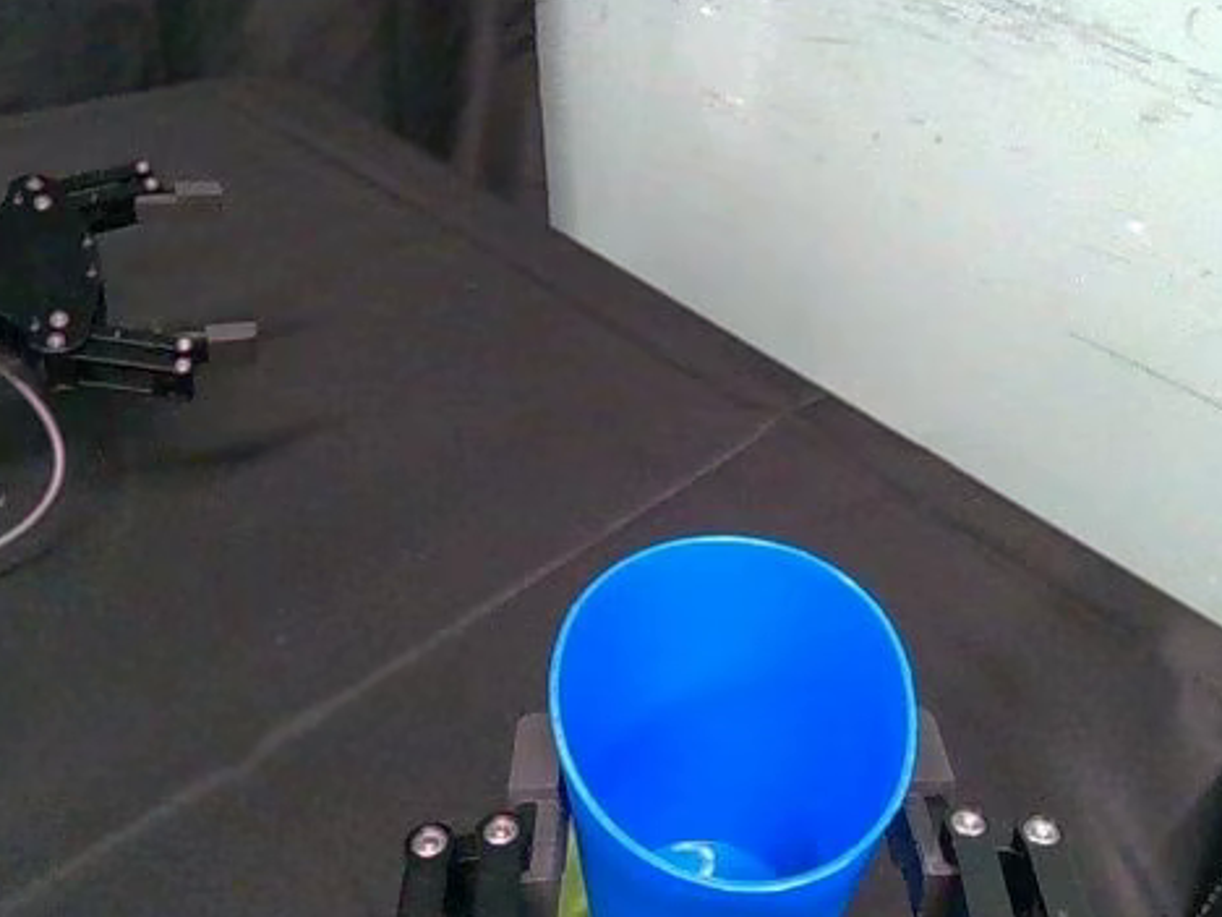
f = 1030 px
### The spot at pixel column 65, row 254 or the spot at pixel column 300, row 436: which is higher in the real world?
spot at pixel column 65, row 254

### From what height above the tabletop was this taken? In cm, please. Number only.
31.7

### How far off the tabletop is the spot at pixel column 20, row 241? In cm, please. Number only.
11.6

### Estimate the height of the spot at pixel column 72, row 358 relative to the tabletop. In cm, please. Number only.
9.0

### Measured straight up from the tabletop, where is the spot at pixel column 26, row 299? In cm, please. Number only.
10.6

